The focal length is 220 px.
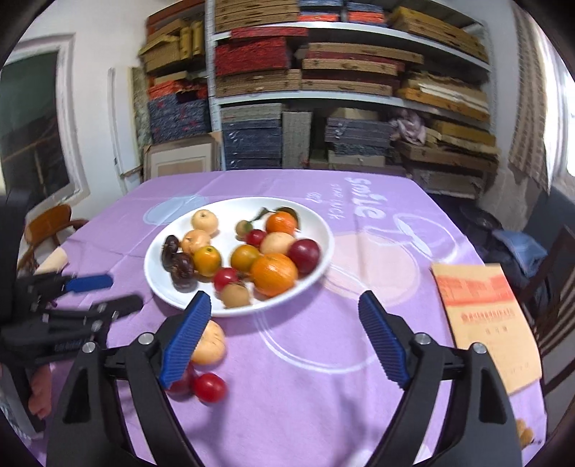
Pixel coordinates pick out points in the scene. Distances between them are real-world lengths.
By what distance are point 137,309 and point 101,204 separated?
146.1cm

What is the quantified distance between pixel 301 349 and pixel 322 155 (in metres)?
1.36

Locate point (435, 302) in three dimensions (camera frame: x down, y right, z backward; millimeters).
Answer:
(82, 188, -218)

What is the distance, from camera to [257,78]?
3.405 ft

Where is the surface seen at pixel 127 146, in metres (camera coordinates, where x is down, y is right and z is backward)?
(-0.651, -1.128, -1.202)

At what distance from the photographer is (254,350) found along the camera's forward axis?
191mm

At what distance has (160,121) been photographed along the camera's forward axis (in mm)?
1325

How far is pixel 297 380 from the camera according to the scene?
6.43 inches

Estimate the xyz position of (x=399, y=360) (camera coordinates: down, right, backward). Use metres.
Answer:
(0.045, 0.042, -0.063)

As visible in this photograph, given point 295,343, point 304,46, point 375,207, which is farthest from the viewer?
point 304,46

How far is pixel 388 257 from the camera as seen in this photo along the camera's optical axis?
0.980 ft

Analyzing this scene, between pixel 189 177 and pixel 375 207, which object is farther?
pixel 189 177

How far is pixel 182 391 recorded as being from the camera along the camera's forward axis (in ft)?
0.44

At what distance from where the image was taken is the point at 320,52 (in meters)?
0.94

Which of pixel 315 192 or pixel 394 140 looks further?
pixel 394 140

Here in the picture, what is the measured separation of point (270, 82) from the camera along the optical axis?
1048mm

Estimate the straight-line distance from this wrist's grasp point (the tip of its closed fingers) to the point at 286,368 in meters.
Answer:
0.09

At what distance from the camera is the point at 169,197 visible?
0.55 metres

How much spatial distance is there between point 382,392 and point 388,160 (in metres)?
1.38

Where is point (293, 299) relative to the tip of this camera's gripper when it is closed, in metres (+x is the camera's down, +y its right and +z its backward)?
(0.035, 0.009, -0.117)

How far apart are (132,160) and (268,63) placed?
116.1cm

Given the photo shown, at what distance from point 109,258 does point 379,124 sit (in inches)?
55.22

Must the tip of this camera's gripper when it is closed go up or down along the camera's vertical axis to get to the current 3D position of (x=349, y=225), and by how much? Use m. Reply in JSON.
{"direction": "up", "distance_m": 0.056}

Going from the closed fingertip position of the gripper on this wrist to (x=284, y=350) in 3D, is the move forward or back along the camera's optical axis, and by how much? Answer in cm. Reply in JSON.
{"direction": "forward", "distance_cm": 6.2}

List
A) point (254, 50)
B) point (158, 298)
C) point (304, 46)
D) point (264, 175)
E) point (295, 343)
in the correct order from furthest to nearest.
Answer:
point (304, 46), point (254, 50), point (264, 175), point (158, 298), point (295, 343)

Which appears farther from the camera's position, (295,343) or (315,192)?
(315,192)

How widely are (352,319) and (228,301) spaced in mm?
131
